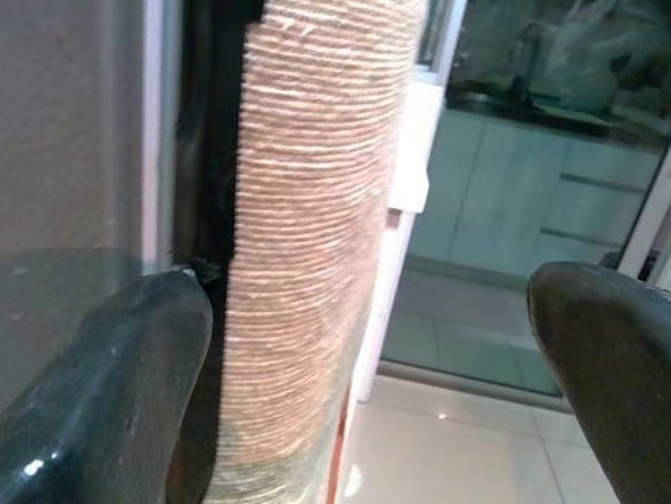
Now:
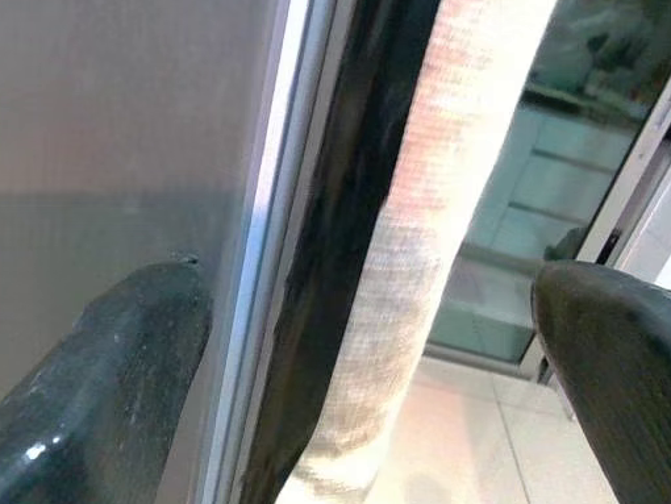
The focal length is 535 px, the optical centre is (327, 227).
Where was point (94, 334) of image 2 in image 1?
on the gripper
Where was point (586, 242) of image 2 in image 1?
[621, 265]
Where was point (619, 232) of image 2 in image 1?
[656, 253]
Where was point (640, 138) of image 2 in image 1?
[668, 156]
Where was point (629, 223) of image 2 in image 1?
[666, 243]
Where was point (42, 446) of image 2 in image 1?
on the gripper
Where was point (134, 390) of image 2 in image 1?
on the gripper
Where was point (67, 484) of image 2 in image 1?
on the gripper
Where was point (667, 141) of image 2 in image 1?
out of view
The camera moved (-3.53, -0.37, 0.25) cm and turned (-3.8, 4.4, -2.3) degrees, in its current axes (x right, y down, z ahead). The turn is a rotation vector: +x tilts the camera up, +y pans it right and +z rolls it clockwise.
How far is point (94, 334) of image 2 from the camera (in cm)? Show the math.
Match in image 1: it moves with the camera, so can't triangulate
Depth by eye ≈ 6.7 cm
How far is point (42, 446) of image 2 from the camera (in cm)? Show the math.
Match in image 1: it moves with the camera, so can't triangulate
Depth by eye ≈ 5.4 cm
